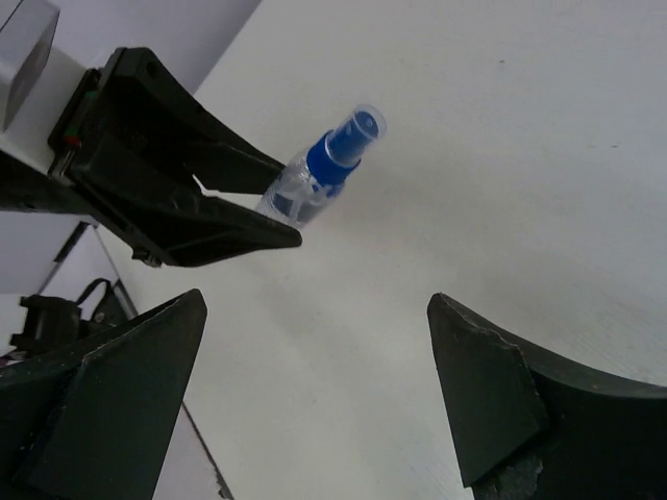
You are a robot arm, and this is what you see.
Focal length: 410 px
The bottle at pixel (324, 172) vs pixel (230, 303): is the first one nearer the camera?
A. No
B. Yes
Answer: B.
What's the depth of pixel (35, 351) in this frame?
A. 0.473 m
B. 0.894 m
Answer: A.
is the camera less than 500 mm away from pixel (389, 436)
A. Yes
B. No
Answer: A.
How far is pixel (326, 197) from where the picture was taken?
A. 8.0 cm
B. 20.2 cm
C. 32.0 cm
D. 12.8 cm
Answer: B.
